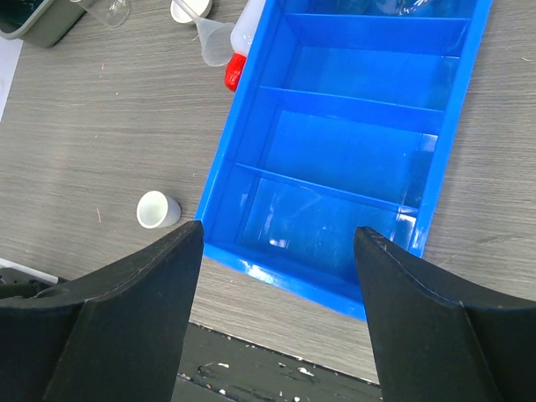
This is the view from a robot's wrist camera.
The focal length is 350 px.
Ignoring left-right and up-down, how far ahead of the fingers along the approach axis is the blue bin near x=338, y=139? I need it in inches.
7.9 inches more.
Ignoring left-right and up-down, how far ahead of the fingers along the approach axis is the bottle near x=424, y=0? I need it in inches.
12.0 inches more.
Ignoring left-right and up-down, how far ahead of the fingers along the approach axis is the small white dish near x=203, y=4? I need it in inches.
16.2 inches more.
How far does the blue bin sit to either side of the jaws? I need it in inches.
Something like 2.4 inches right.
